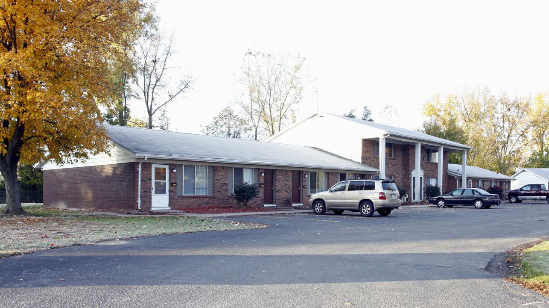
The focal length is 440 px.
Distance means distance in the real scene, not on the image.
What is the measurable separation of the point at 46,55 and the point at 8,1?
2.12 metres

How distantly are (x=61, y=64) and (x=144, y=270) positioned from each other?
1327cm

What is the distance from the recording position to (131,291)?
594 centimetres

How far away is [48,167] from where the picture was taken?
92.3 ft

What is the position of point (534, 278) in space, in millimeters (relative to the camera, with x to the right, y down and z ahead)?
(4109, 1962, 6980)

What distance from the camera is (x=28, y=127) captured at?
17.4 meters

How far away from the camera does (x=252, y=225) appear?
605 inches

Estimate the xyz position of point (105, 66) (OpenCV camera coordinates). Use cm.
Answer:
(-738, -382, 1923)

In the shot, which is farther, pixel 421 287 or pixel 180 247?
pixel 180 247

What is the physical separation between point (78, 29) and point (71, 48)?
1.16 m

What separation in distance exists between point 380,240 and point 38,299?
8237 mm

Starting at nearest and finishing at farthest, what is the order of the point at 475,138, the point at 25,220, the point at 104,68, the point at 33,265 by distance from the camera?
1. the point at 33,265
2. the point at 25,220
3. the point at 104,68
4. the point at 475,138

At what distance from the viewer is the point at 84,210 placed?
23359 mm

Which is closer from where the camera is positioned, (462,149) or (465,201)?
(465,201)

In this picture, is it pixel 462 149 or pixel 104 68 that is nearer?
pixel 104 68

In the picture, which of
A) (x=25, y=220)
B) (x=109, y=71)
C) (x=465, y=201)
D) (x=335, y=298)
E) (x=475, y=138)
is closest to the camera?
(x=335, y=298)

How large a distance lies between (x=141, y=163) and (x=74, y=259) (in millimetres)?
12955

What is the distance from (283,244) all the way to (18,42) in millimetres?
13406

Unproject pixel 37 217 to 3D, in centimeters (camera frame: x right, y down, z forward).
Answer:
(-923, 248, 1717)

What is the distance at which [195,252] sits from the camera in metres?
9.15

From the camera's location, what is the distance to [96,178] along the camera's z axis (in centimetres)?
2380

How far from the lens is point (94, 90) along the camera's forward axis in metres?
17.7

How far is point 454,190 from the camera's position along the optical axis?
1240 inches
